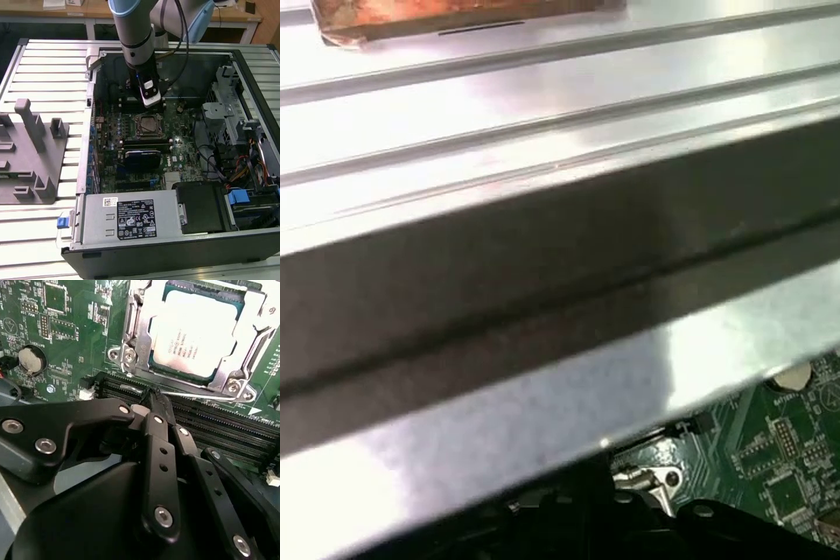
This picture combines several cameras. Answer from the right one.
far object the case wall seen at (x=534, y=292) vs the point at (x=328, y=140) = point at (x=328, y=140)
the point at (x=809, y=20) depth value (metres) = 0.27
range offset the point at (x=515, y=175) behind the point at (x=633, y=482) (metres) = 0.04
the point at (x=408, y=156) range from camera (metres) = 0.21
closer to viewer the point at (x=642, y=131) vs the point at (x=337, y=183) = point at (x=337, y=183)
true distance the case wall seen at (x=534, y=292) to the point at (x=337, y=183) (metres) = 0.20
